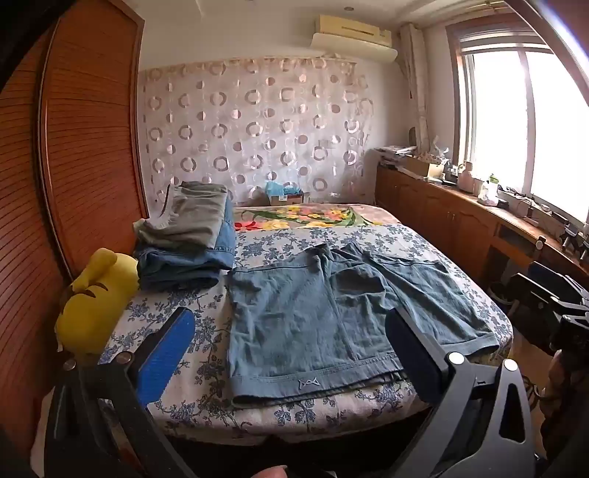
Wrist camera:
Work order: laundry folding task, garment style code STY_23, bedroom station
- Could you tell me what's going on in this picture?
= A gripper's dark jaws frame a bedroom where a blue-grey garment is spread out on a floral-covered bed, with a folded pile of clothes beside it and a wooden cabinet under a bright window.
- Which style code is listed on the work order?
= STY_23
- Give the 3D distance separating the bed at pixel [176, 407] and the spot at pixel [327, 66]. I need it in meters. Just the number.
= 2.56
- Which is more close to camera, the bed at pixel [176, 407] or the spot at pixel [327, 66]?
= bed at pixel [176, 407]
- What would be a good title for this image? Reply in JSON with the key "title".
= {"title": "Garment Laid Out on a Floral Bedspread"}
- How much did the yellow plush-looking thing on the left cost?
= Can't tell from the photo.
